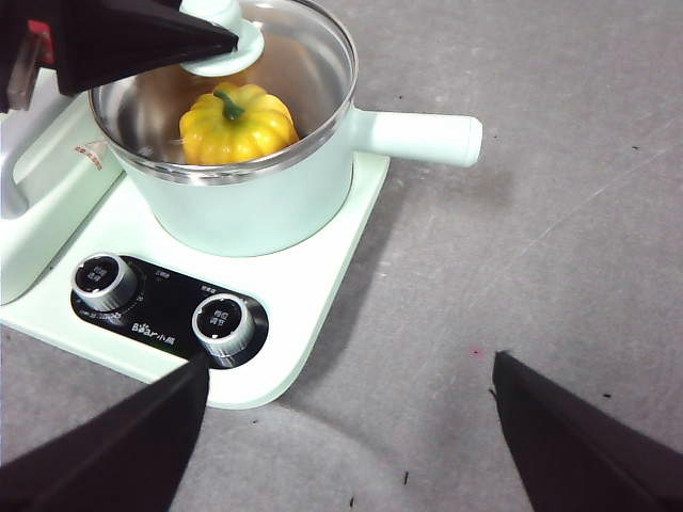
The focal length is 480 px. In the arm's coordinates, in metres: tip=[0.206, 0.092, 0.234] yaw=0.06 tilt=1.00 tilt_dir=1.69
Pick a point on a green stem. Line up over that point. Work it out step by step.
Green stem: pixel (233, 109)
Going straight down, the gripper lands at: (377, 505)
Error right in the picture ≈ -0.089 m
Error up in the picture ≈ 0.220 m
Picture right, in the arm's axes = (cos(yaw), sin(yaw)) = (cos(0.06), sin(0.06)) = (0.998, 0.060)
Picture up, in the arm's axes = (-sin(yaw), cos(yaw)) = (-0.060, 0.998)
Move = error right · picture right + error up · picture up = -0.089 · (0.998, 0.060) + 0.220 · (-0.060, 0.998) = (-0.102, 0.214) m
Target = tip + move = (0.206, 0.092) + (-0.102, 0.214) = (0.104, 0.306) m
Distance to move = √((-0.102)² + 0.214²) = 0.237 m
Lined up before moving (within 0.02 m)? 0.237 ≥ 0.02, so no
